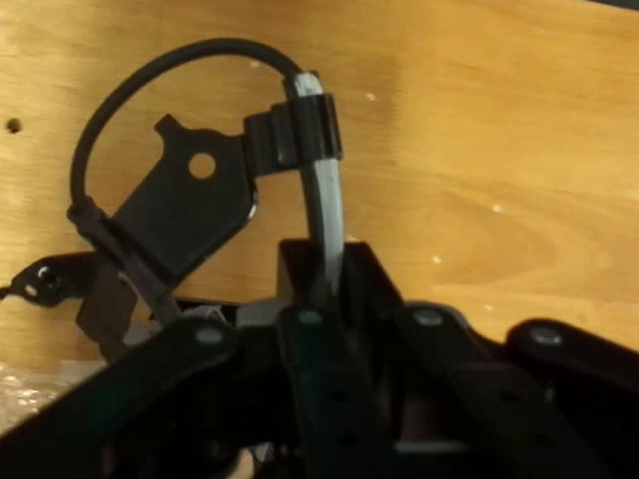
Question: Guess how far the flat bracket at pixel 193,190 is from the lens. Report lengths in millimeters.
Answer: Roughly 183 millimeters.

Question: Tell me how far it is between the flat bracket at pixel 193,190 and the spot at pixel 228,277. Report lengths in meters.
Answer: Just about 0.260 meters.

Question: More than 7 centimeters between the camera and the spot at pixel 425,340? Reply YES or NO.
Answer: YES

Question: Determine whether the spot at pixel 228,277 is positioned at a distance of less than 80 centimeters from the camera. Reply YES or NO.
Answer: YES

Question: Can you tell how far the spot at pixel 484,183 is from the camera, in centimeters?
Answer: The spot at pixel 484,183 sits about 50.9 centimeters away.

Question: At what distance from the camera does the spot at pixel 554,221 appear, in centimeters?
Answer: Roughly 52.6 centimeters from the viewpoint.

